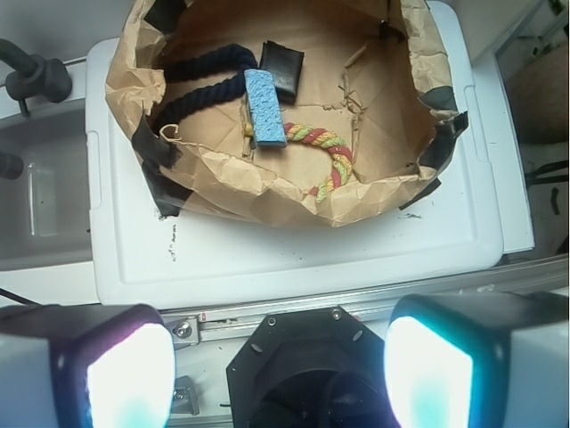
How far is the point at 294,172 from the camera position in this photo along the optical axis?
288mm

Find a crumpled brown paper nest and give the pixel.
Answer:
[295,192]

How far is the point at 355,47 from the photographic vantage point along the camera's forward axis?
0.962 feet

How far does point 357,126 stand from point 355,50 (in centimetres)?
8.0

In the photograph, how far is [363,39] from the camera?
29.0 centimetres

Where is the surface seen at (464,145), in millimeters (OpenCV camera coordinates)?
(205, -77, 300)

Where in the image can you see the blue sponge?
(265,108)

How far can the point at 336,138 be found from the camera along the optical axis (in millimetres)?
287

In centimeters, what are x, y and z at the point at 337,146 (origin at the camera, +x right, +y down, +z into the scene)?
(6.6, -7.0, 28.7)

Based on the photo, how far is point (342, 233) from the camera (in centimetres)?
29.4

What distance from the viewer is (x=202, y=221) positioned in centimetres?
29.7

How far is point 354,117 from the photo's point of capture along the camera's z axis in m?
0.291

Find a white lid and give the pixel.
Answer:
[295,254]

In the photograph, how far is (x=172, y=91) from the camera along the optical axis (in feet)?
0.984

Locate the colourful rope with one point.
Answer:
(331, 151)

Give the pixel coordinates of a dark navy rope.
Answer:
[207, 94]
